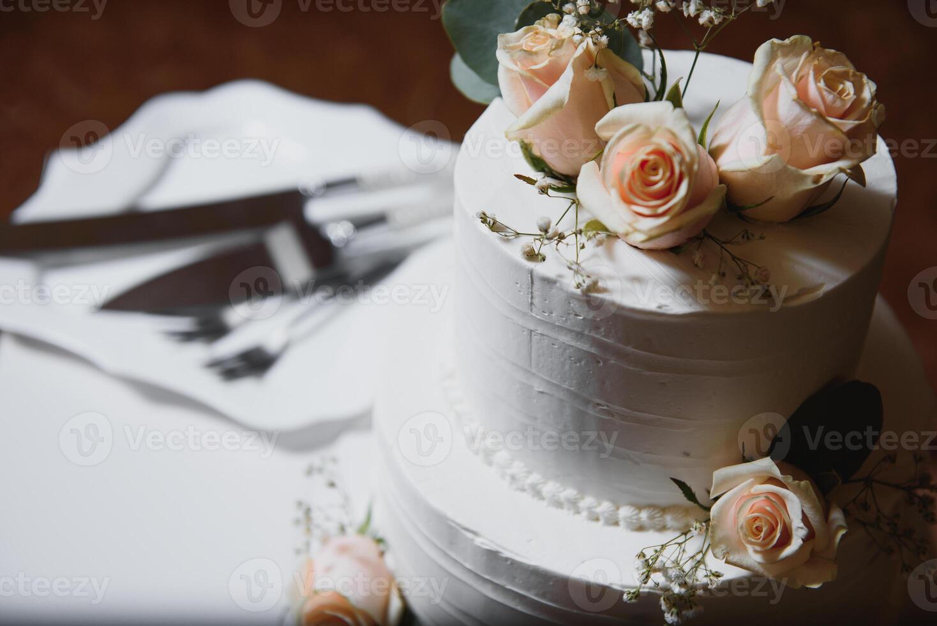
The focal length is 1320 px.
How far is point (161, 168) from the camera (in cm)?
81.7
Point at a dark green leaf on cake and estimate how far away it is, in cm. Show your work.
Location: (832, 433)
Opposite edges: (793, 465), (879, 393)
Size in the image = √((879 - 793)² + (465 - 393)²) = 112 px
Physical size ≈ 4.0 cm
Distance = focal length · physical size / size in the image = 1320 · 4.0 / 112 = 47.1 cm
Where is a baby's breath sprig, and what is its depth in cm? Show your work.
Location: (554, 232)
Opposite edges: (514, 175), (598, 281)
Size in the image = √((598 - 514)² + (281 - 175)²) = 135 px
Physical size ≈ 4.6 cm
Distance = focal length · physical size / size in the image = 1320 · 4.6 / 135 = 45.0 cm
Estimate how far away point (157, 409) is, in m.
0.669
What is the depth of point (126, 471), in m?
0.646
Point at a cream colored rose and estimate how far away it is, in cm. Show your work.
Location: (796, 128)
Opposite edges: (743, 204), (844, 55)
Size in the image = √((844 - 743)² + (204 - 55)²) = 180 px
Physical size ≈ 5.8 cm
Distance = focal length · physical size / size in the image = 1320 · 5.8 / 180 = 42.5 cm
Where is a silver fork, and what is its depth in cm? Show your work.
Location: (284, 333)
Opposite edges: (220, 376), (396, 263)
Size in the image = √((396 - 220)² + (376 - 263)²) = 209 px
Physical size ≈ 10.9 cm
Distance = focal length · physical size / size in the image = 1320 · 10.9 / 209 = 68.8 cm
